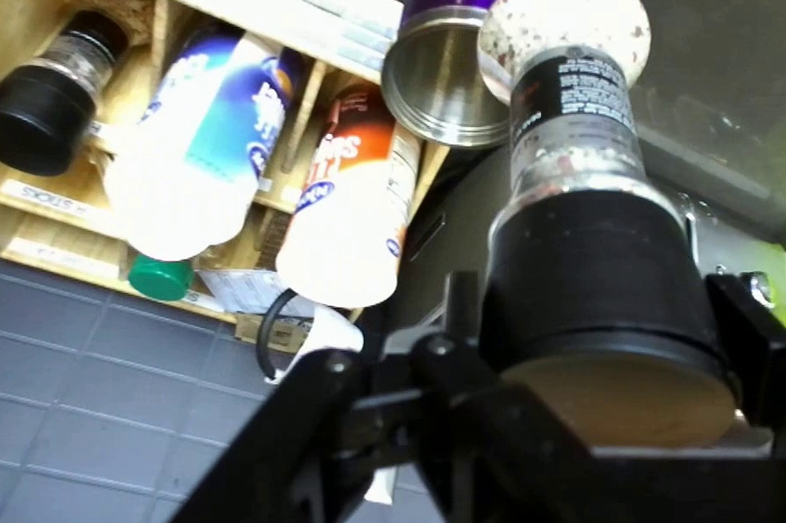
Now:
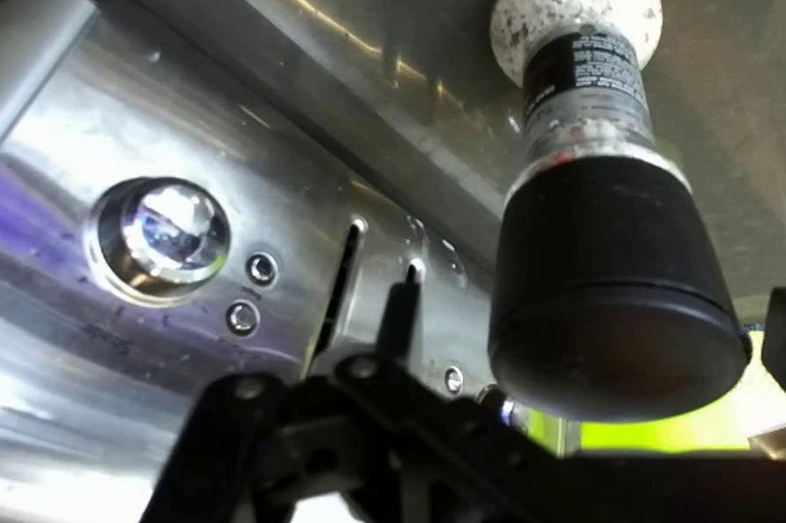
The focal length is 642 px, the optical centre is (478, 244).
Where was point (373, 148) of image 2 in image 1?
[650, 165]
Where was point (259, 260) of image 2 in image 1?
hidden
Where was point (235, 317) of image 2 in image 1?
hidden
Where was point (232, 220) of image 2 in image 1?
hidden
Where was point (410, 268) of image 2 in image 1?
[685, 223]
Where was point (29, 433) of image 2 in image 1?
hidden
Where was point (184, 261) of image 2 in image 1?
hidden
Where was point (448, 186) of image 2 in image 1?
[694, 176]
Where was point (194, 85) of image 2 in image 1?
hidden
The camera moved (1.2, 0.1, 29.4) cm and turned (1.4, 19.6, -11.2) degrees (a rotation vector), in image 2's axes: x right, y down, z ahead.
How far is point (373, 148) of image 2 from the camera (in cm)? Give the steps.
In image 1: (650, 165)
Lens distortion: small
With the camera's turn undone = (650, 165) rotated by (-1.4, -19.6, 11.2) degrees = (438, 196)
Parallax in x = 438 - 373 = 65 px
Pixels from centre = 438 - 478 = -40 px
Depth = (focal length * move right - pixels from centre * move ahead) / parallax = (642 * 1.2 - (-40) * 29.4) / 65 = (770.4 - (-1176)) / 65 = 1946.4 / 65 = 29.9 cm
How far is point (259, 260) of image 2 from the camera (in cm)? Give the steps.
In image 1: hidden, so can't triangulate
Depth ≈ 21.5 cm
